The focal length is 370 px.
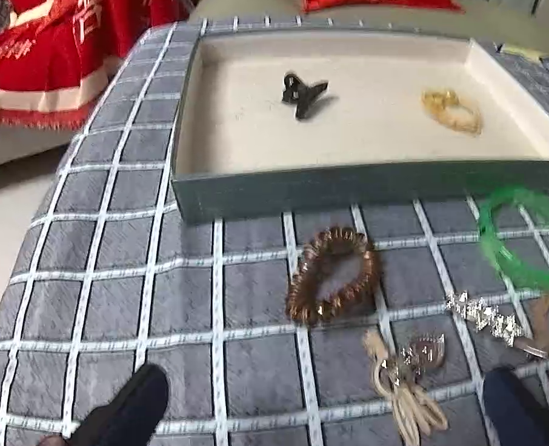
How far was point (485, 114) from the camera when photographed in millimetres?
285

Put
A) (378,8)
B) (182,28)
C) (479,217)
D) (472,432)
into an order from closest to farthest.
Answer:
1. (472,432)
2. (479,217)
3. (182,28)
4. (378,8)

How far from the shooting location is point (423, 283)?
17.9 cm

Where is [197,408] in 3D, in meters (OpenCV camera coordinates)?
(-0.035, 0.078, 0.144)

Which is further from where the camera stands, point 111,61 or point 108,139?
point 111,61

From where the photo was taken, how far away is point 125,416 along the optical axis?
0.253ft

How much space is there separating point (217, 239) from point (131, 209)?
0.064 meters

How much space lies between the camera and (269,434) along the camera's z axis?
13.5 centimetres

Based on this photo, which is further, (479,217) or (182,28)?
(182,28)

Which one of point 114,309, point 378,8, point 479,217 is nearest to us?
point 114,309

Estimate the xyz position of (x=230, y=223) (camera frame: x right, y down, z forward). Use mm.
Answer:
(-25, 0, 210)

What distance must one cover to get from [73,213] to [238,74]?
0.190 metres

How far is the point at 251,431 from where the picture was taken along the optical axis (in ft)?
0.448

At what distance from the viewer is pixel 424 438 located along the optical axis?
128 mm

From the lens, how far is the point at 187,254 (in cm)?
19.7

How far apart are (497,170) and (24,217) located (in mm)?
1208

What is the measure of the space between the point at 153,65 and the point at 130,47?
530mm

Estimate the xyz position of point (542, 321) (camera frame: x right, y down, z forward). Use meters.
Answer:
(0.141, 0.050, 0.157)

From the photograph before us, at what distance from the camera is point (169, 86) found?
1.022ft

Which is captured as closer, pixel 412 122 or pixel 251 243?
pixel 251 243

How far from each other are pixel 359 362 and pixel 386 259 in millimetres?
60

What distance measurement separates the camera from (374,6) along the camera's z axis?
754mm

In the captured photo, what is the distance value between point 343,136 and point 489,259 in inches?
5.09
